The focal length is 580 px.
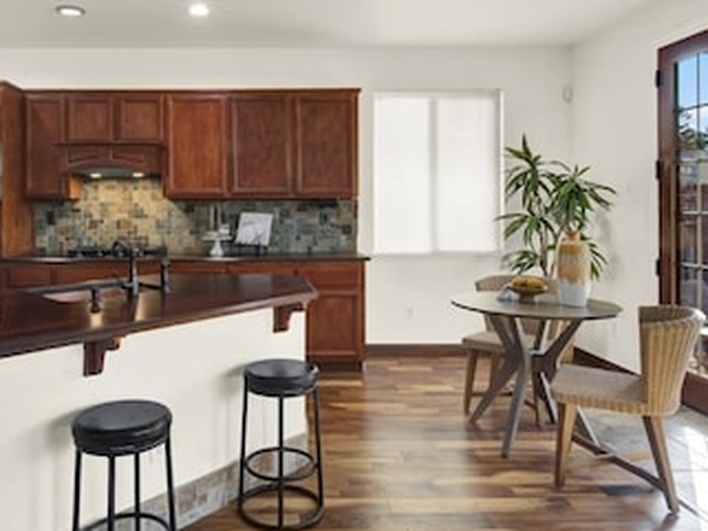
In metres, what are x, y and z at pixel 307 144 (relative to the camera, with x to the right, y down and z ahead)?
(-0.42, -1.03, 4.78)

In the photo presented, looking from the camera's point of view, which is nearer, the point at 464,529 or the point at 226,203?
the point at 464,529

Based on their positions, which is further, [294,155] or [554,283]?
[294,155]

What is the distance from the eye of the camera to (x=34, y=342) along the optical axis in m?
1.73

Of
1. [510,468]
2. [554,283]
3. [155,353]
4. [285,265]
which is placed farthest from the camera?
[285,265]

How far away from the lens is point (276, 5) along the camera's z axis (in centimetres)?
384

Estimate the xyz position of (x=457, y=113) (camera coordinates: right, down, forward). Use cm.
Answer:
(88, -138, 527)

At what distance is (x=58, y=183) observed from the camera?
450cm

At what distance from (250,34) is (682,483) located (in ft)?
13.1

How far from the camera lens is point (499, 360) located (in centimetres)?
408

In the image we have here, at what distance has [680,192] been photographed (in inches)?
168

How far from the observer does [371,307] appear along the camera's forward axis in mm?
5307

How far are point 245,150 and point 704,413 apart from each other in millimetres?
3623

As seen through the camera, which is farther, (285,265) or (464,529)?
(285,265)

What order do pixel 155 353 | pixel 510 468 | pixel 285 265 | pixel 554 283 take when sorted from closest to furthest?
pixel 155 353, pixel 510 468, pixel 554 283, pixel 285 265

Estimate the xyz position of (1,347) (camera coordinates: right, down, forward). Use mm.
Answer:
(-1078, 250, 1641)

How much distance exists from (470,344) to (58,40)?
13.2 ft

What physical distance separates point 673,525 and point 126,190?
4.27 metres

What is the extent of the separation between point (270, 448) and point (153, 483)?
658 mm

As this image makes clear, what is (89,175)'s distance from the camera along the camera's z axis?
15.4 ft

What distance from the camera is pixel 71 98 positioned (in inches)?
173

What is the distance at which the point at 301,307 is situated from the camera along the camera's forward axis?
2.98 m

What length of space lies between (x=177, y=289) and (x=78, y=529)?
3.81 ft
